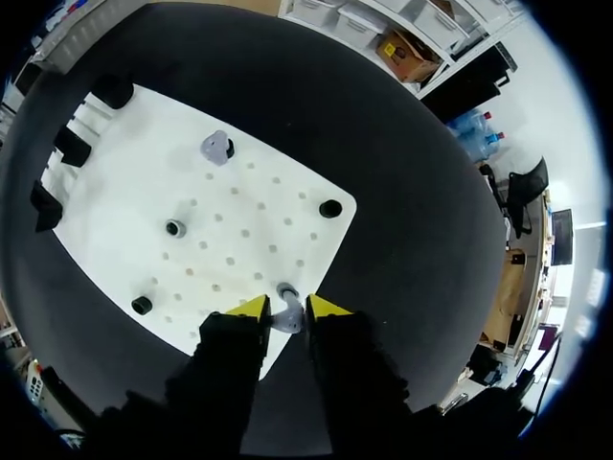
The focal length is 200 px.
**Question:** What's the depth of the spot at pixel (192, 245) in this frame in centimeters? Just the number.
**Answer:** 11.6

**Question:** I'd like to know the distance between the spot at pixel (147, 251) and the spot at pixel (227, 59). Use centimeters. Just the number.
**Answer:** 17.8

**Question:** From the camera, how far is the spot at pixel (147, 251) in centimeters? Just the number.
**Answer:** 10.8

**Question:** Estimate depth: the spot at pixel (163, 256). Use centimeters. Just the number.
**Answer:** 11.1

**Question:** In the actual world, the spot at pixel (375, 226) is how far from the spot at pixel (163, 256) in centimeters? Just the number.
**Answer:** 15.6

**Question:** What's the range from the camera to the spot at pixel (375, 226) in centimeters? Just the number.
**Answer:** 15.1

